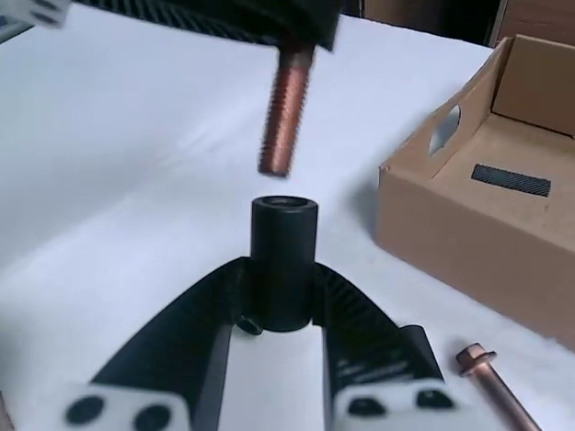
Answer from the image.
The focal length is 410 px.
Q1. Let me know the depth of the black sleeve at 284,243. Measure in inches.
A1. 5.0

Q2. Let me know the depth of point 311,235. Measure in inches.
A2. 5.2

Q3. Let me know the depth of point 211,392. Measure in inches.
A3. 3.5

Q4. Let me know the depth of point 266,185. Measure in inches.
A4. 12.8

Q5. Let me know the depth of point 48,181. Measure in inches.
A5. 13.7

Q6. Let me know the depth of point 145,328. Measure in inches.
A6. 4.0

